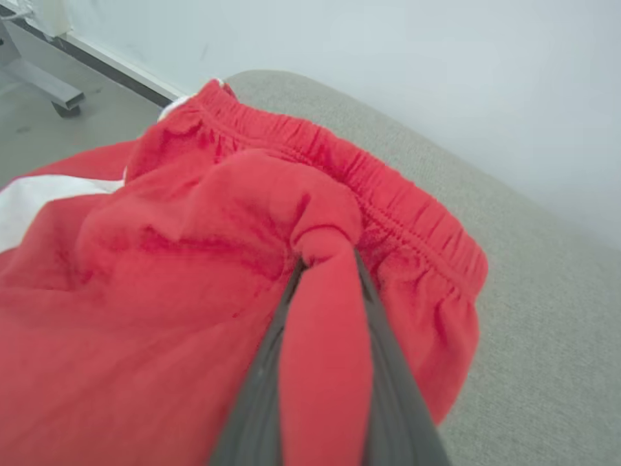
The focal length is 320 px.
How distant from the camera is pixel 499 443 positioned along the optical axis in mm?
158

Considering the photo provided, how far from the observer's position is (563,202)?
1.368ft

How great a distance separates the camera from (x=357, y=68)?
41.7 cm

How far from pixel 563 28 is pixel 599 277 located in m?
0.250

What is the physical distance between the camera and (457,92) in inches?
15.13

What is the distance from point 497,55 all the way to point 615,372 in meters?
0.328

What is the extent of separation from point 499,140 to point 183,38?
492mm

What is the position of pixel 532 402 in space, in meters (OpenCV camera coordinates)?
(0.133, 0.101, 0.173)

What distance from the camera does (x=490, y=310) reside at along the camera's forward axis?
202 mm

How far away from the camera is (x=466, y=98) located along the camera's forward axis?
1.259 feet

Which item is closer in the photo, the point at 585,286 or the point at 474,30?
the point at 585,286

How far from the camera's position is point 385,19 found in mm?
365

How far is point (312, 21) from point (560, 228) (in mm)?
371

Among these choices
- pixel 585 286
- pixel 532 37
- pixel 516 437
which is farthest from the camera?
pixel 532 37

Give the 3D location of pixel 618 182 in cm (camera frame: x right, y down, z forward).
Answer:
(38.8, -6.5, 36.8)

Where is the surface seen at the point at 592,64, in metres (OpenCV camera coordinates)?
(0.293, -0.176, 0.306)

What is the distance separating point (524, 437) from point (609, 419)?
0.233 feet

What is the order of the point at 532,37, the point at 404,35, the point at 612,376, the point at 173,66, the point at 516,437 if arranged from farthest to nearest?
the point at 173,66
the point at 404,35
the point at 532,37
the point at 612,376
the point at 516,437

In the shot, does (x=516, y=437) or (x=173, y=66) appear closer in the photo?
(x=516, y=437)

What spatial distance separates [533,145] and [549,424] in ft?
1.129

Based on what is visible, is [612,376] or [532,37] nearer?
[612,376]

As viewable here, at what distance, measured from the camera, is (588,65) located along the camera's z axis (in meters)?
0.308

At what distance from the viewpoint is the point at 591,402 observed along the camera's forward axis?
18.0 centimetres
